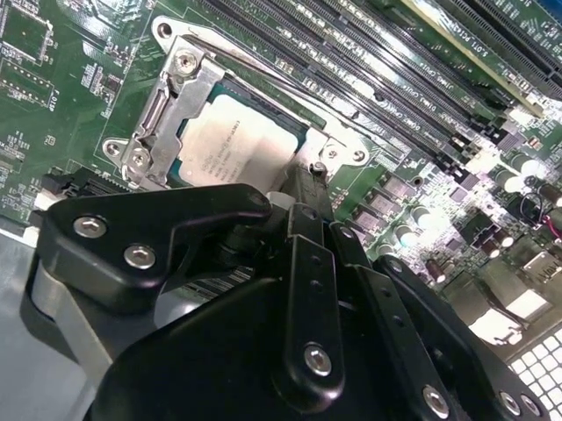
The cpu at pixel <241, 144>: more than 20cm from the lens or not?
No
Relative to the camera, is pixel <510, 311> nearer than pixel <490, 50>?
No
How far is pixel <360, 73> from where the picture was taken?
14cm
